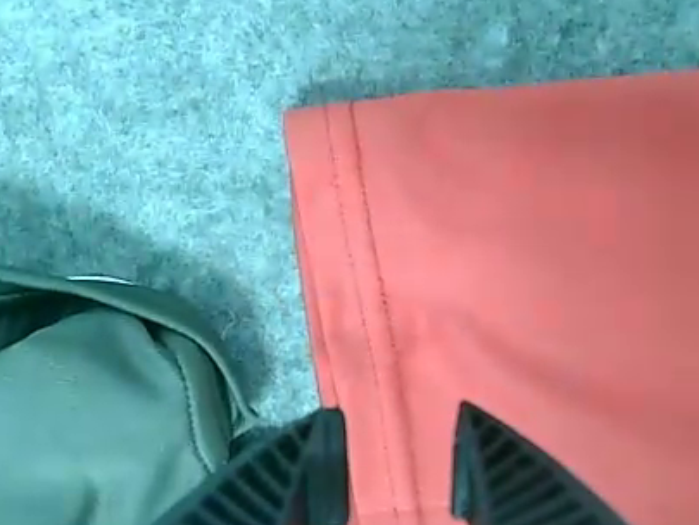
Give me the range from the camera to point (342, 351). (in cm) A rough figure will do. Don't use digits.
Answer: Twenty-one centimetres.
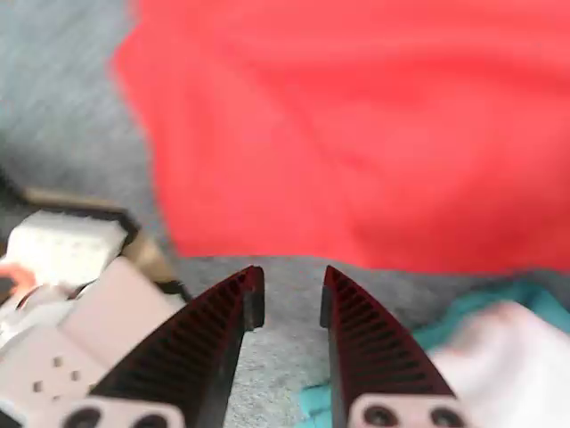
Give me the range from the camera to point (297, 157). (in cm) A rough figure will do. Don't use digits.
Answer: Seventeen centimetres.
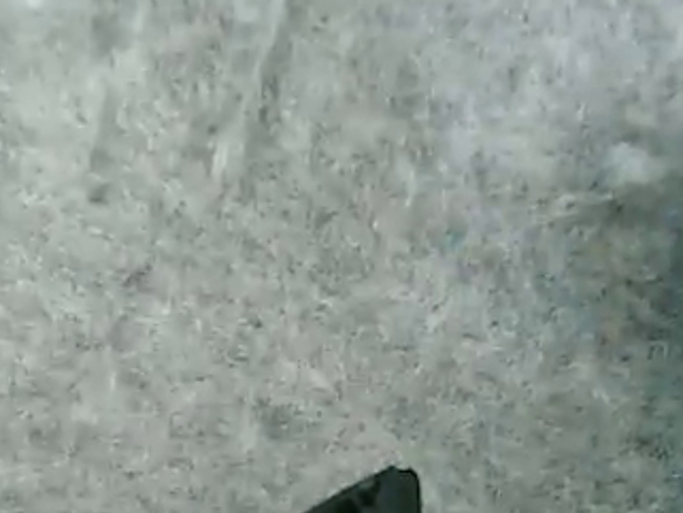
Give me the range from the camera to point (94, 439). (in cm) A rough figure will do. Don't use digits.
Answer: Nineteen centimetres.
